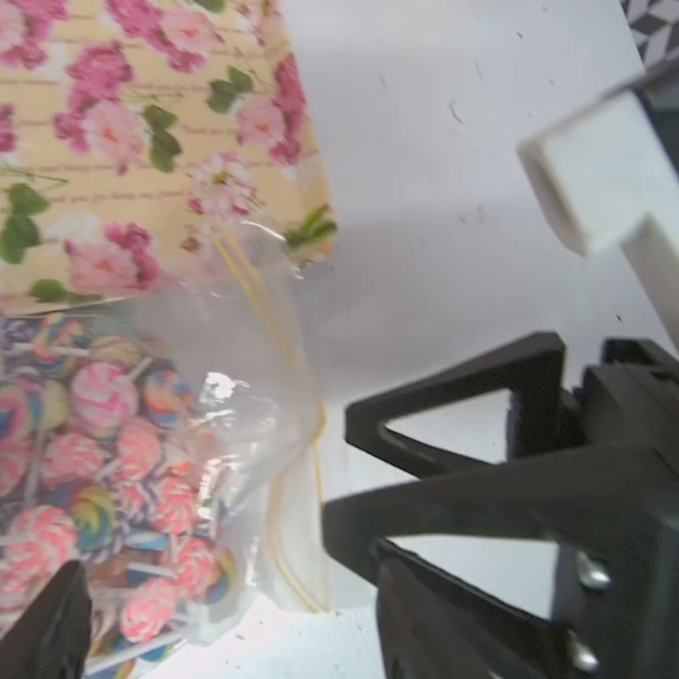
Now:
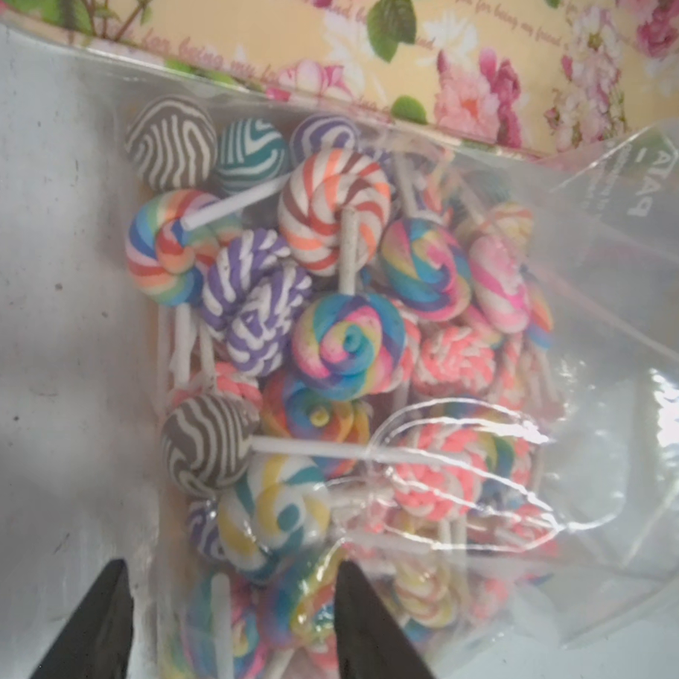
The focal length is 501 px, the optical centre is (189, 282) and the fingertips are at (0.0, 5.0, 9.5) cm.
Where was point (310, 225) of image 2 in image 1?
out of view
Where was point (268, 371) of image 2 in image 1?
out of view
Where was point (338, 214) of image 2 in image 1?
out of view
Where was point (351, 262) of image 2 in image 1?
out of view
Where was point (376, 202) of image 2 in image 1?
out of view
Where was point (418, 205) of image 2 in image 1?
[7, 368]
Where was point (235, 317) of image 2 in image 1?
out of view
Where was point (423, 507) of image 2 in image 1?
[31, 568]
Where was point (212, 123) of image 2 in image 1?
out of view
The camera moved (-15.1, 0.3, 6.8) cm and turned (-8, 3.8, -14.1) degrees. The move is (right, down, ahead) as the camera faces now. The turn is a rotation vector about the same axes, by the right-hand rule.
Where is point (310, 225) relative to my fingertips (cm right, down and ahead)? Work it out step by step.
Same point in image 1: out of view, so can't triangulate
Estimated depth ≈ 11.7 cm
Right of the camera = (x − centre x) × depth / focal length = (310 − 189) × 11.7 / 501 = 2.8 cm
Down from the camera = (y − centre y) × depth / focal length = (225 − 282) × 11.7 / 501 = -1.3 cm
Offset = (right, down, depth) − fingertips = (2.8, -1.3, 11.7) − (0.0, 5.0, 9.5) = (2.8, -6.3, 2.2) cm
Would the fingertips close on that exact spot? no
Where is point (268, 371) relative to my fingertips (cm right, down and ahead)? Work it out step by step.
Same point in image 1: out of view, so can't triangulate
Estimated depth ≈ 11.4 cm
Right of the camera = (x − centre x) × depth / focal length = (268 − 189) × 11.4 / 501 = 1.8 cm
Down from the camera = (y − centre y) × depth / focal length = (371 − 282) × 11.4 / 501 = 2.0 cm
Offset = (right, down, depth) − fingertips = (1.8, 2.0, 11.4) − (0.0, 5.0, 9.5) = (1.8, -3.0, 1.9) cm
Would the fingertips close on that exact spot? no
